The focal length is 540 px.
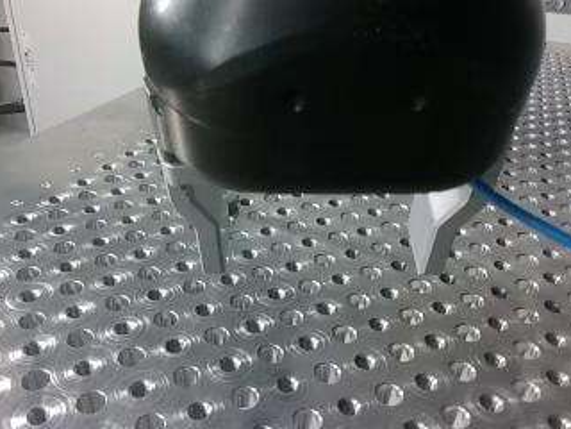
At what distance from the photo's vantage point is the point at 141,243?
229mm

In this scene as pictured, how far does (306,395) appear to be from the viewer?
165 millimetres

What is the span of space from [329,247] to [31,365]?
0.124 m

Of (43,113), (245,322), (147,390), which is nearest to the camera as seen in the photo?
(147,390)

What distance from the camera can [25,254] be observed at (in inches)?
8.55

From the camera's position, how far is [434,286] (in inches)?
8.53

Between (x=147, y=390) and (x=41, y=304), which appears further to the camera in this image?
(x=41, y=304)

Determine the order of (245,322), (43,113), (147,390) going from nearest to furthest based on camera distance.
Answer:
(147,390)
(245,322)
(43,113)

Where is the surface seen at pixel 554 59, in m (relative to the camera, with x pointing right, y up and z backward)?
(0.273, 0.157, -0.561)

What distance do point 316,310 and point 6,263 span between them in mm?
122

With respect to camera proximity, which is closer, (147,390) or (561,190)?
(147,390)

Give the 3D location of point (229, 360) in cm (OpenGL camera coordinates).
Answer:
(-1.8, -4.7, -17.5)

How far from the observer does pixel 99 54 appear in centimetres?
148.4

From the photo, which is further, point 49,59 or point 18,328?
point 49,59

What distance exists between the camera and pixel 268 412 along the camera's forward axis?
0.159 metres

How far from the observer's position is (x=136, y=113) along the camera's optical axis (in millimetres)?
357

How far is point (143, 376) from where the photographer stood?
0.167 m

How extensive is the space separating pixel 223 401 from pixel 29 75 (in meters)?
1.669

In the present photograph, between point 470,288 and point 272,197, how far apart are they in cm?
10.4

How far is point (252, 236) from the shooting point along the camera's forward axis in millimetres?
240

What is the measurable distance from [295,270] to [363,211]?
61 millimetres

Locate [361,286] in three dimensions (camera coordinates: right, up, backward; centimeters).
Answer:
(3.0, -2.9, -21.4)

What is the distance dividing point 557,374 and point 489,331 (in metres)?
0.025
